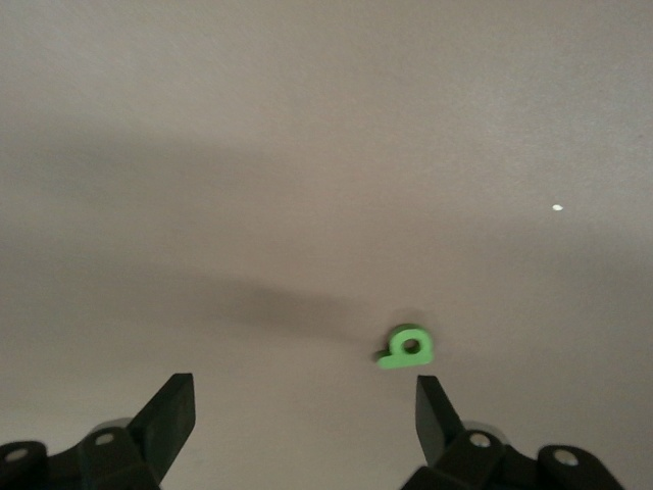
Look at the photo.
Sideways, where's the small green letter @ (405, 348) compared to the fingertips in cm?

Right by 5.6 cm

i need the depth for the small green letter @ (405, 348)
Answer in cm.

Approximately 24.1 cm

